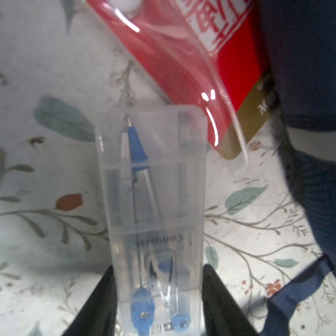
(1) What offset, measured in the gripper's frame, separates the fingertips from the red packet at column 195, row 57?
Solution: 16 millimeters right, 91 millimeters up and 25 millimeters forward
